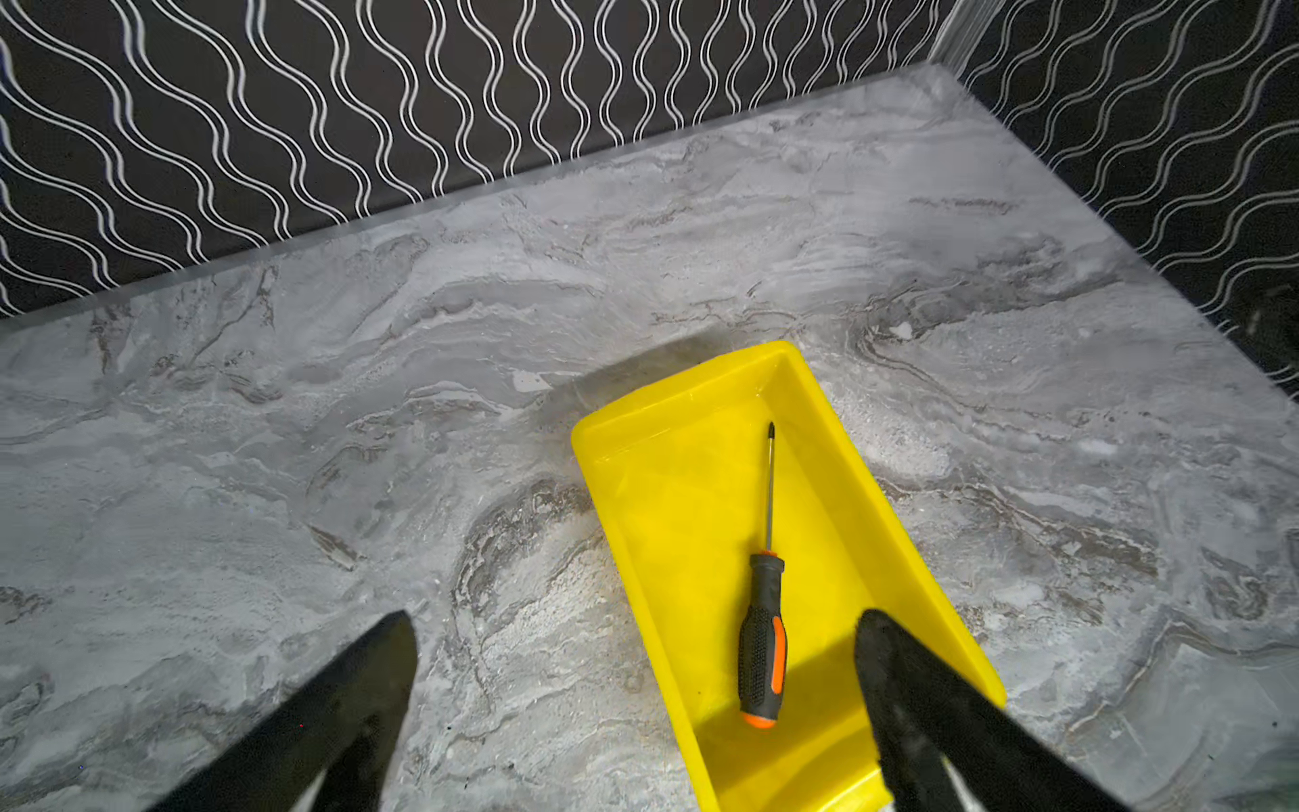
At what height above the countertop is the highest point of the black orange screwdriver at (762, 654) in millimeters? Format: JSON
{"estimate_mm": 35}

